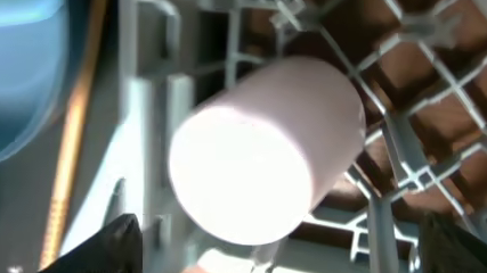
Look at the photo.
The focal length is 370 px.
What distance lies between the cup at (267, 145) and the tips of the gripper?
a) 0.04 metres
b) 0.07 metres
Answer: a
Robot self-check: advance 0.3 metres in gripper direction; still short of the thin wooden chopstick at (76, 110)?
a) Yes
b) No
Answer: b
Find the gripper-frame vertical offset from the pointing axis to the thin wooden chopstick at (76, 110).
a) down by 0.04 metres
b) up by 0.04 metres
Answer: a
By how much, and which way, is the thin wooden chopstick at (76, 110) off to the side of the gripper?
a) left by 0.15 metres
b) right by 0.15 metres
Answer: a
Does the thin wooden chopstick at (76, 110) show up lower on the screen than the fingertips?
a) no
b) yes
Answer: a
